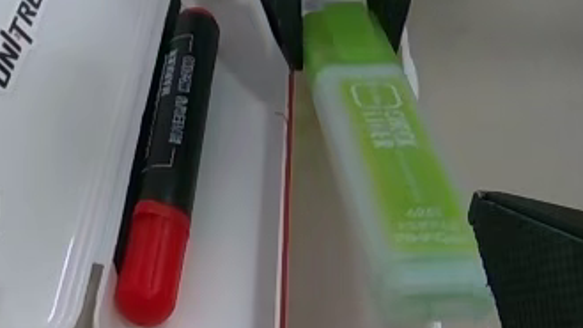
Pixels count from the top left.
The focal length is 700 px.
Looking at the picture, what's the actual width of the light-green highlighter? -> Approximately 24 millimetres
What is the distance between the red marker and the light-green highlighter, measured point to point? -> Approximately 76 millimetres
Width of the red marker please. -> Approximately 16 millimetres
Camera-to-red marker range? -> Approximately 218 millimetres
